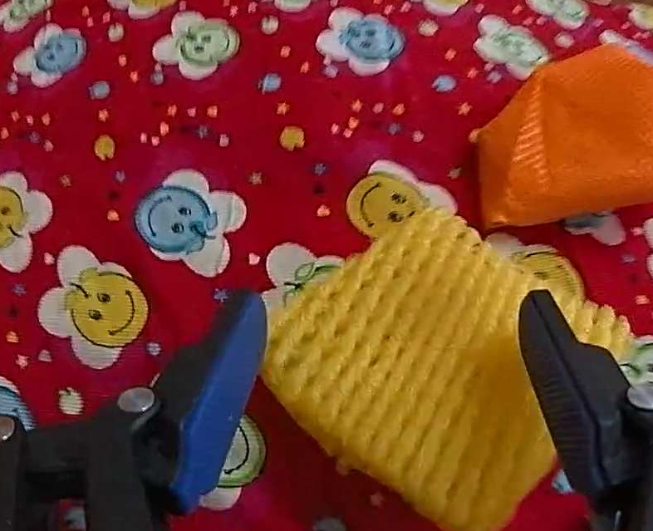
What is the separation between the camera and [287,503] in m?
0.132

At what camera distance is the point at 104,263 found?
16.0 centimetres

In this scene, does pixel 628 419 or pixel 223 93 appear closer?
pixel 628 419

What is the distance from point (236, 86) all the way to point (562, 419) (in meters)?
0.168

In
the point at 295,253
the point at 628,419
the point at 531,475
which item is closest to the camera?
the point at 628,419

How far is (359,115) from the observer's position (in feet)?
0.622

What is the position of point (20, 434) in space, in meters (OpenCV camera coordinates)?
(-0.053, 0.031, 0.073)

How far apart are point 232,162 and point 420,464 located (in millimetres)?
120

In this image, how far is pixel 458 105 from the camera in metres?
0.195

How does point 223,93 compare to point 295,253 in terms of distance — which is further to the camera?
point 223,93

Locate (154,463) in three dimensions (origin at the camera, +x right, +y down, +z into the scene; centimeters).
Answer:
(-2.8, 3.2, 7.5)

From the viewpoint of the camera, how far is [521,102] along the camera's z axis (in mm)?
168

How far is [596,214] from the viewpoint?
0.575 feet

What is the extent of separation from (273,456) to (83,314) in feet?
0.240

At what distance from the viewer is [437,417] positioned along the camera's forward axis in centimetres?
11.5

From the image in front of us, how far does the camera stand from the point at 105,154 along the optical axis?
0.177 m
